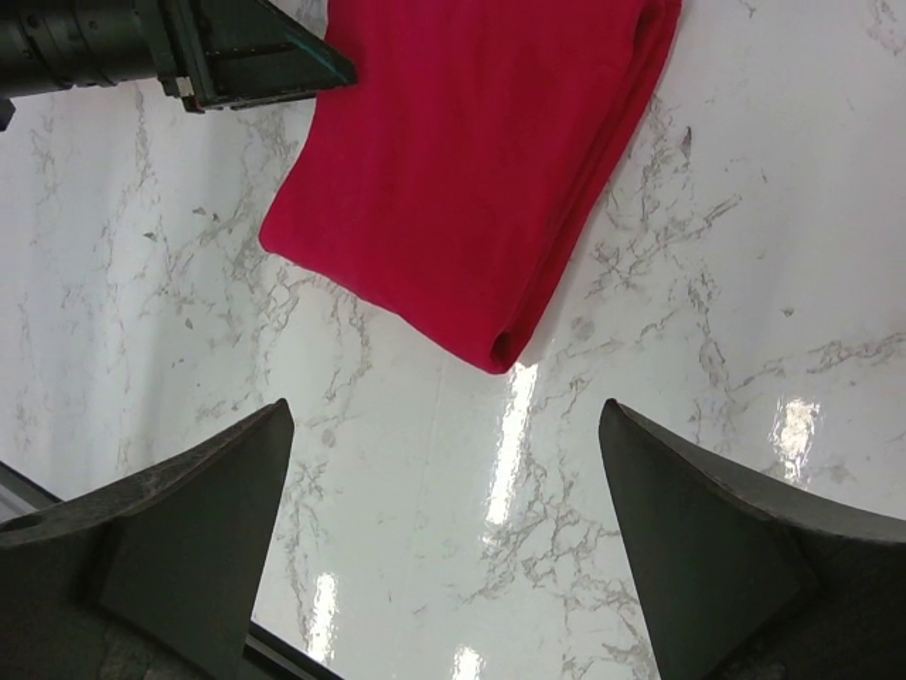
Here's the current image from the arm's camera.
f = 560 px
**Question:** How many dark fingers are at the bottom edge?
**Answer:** Two fingers

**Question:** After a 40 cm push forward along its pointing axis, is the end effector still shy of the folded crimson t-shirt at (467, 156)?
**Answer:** no

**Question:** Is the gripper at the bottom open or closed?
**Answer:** The gripper is open.

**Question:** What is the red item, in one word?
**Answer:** Cloth

